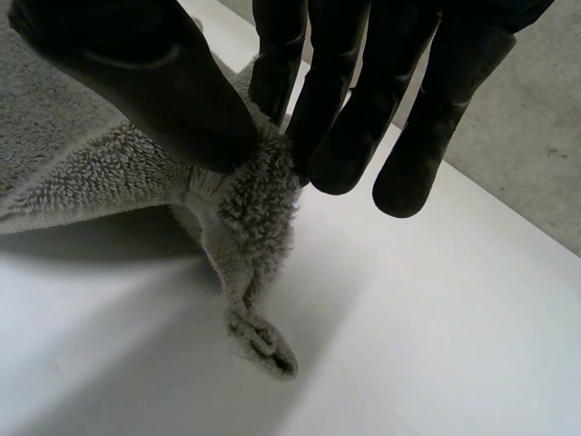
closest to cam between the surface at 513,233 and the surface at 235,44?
the surface at 513,233
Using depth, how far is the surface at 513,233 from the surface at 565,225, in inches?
approx. 4.8 inches
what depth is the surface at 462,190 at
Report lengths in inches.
approx. 22.5 inches
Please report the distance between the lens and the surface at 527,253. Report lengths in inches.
approx. 19.9 inches
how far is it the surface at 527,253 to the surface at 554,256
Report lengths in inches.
approx. 2.8 inches
